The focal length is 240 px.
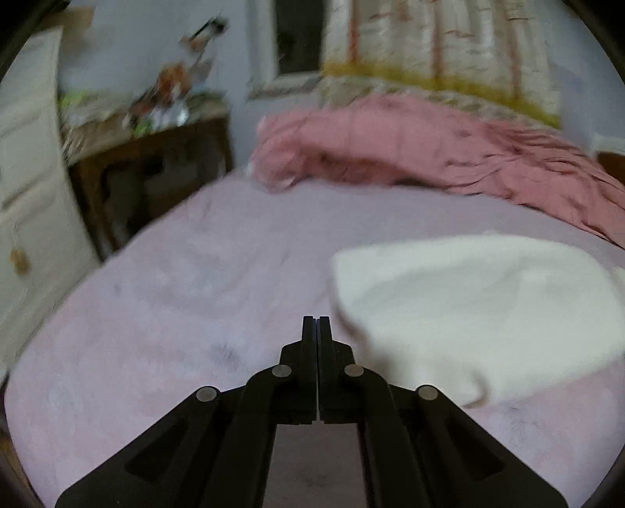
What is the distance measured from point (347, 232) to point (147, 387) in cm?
30.9

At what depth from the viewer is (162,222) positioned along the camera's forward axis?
16.54 inches

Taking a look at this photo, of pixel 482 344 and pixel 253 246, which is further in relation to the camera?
pixel 253 246

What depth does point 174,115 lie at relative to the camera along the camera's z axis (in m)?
0.840

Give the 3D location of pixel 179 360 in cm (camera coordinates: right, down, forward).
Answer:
(-11.0, 8.3, 16.7)

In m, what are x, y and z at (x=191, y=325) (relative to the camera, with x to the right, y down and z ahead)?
(-0.111, 0.061, 0.199)

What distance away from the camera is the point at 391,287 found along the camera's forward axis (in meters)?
0.173

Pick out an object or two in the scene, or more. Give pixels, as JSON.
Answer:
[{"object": "cluttered wooden side table", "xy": [156, 156]}]

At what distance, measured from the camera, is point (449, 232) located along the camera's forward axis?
1.113ft

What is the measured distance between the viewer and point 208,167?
1.240 metres

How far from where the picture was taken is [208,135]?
3.389ft

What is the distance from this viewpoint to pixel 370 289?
0.179m

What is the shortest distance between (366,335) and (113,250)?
92.9cm

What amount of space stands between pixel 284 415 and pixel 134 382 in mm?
168

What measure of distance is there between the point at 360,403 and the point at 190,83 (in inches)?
63.47

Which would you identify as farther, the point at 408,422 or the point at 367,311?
the point at 367,311

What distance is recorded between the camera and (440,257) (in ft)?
0.600

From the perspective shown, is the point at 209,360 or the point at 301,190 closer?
the point at 209,360
